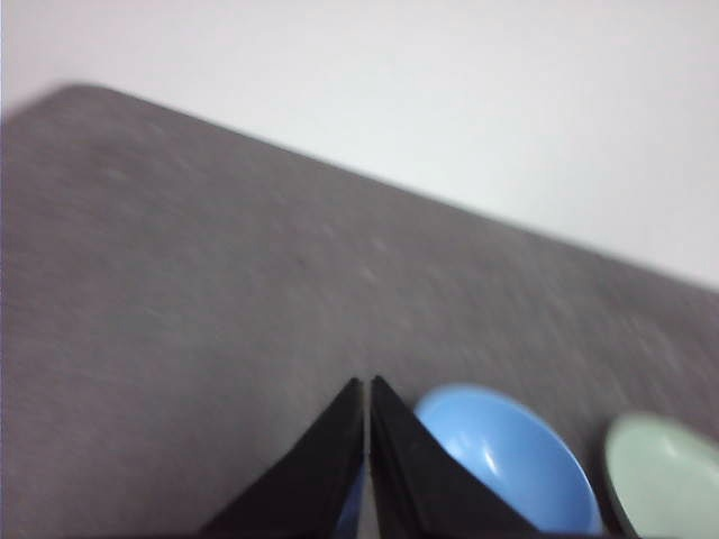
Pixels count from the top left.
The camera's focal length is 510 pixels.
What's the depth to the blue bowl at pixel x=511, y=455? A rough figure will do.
39 centimetres

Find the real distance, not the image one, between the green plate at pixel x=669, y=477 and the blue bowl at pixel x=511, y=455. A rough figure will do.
20 centimetres

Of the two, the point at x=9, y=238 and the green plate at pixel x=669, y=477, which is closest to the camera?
the point at x=9, y=238

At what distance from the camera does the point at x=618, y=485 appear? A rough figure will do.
43 centimetres

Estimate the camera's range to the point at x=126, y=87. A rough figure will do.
67 centimetres

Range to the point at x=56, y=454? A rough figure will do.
29 centimetres

